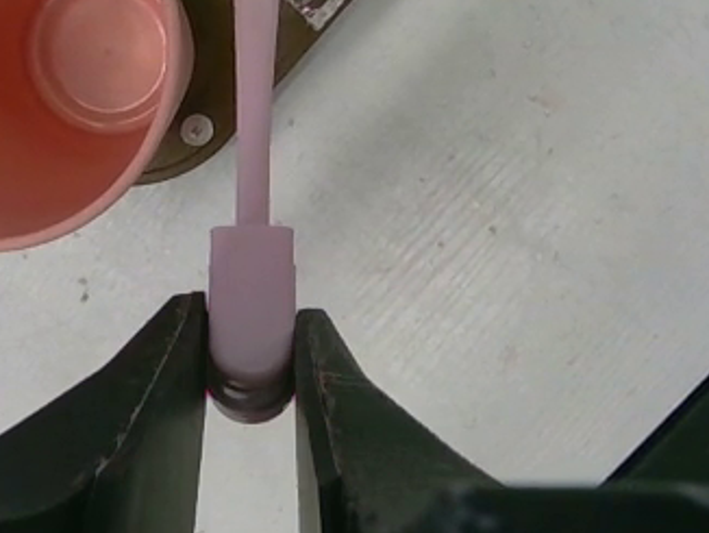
Pixel (x=594, y=405) and pixel (x=488, y=66): distance?
(a) 3.3 cm
(b) 6.9 cm
(c) 14.5 cm
Answer: c
Pixel (x=105, y=146) and pixel (x=629, y=444): distance?
(a) 24.2 cm
(b) 45.4 cm
Answer: a
Pixel (x=53, y=410) and pixel (x=562, y=388): distance?
(a) 29.3 cm
(b) 137.7 cm
(c) 63.5 cm
Answer: a
